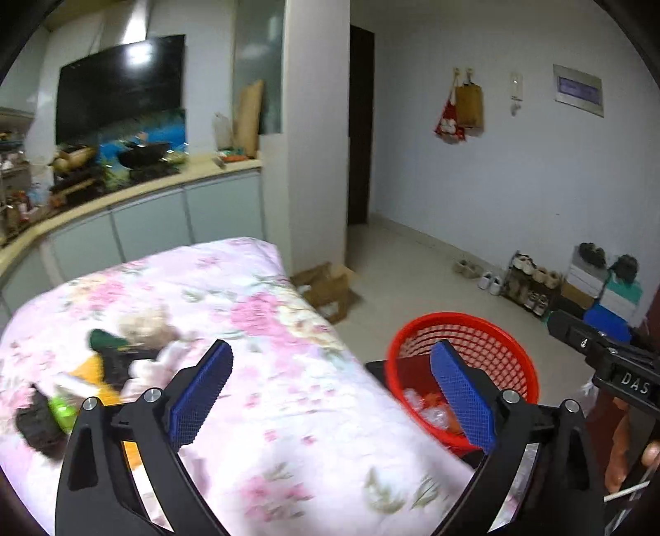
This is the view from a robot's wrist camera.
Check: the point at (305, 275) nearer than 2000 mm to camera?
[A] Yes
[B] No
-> A
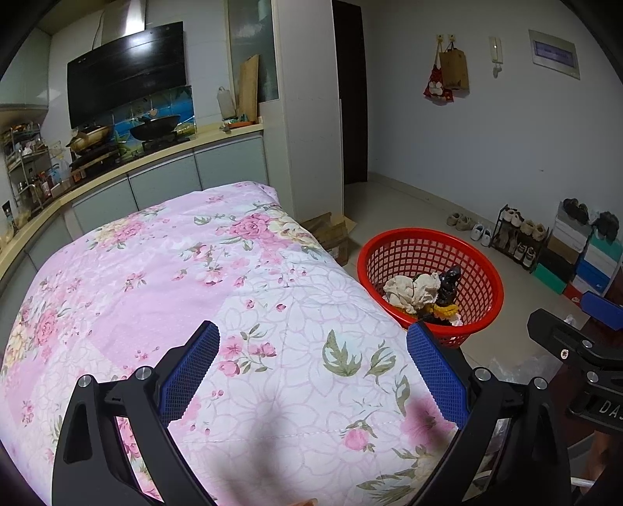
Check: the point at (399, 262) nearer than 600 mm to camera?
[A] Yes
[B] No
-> A
